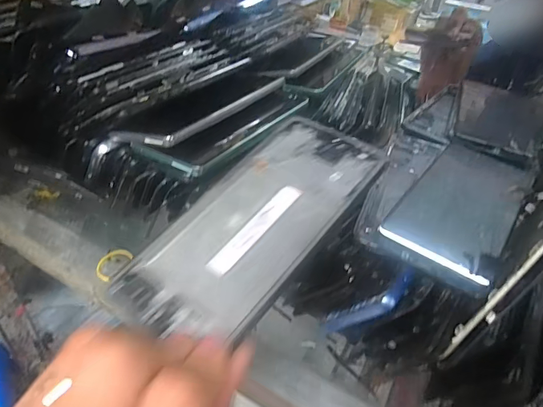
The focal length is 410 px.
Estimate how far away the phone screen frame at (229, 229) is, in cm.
22.1
